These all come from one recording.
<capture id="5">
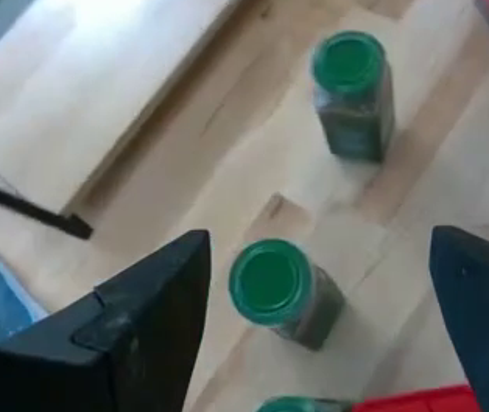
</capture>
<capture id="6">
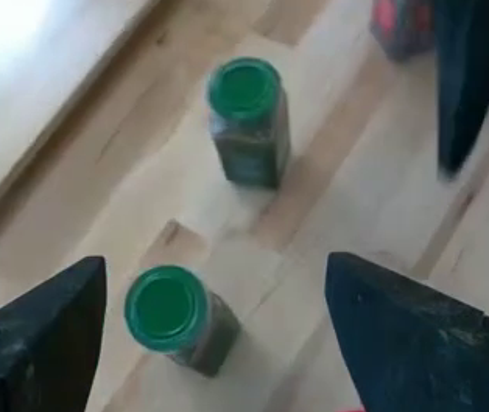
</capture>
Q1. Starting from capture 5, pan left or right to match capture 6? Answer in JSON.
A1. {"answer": "right"}

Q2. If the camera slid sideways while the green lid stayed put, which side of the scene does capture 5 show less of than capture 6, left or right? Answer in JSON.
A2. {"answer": "right"}

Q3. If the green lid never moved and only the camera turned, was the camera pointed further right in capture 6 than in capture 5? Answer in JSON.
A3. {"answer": "yes"}

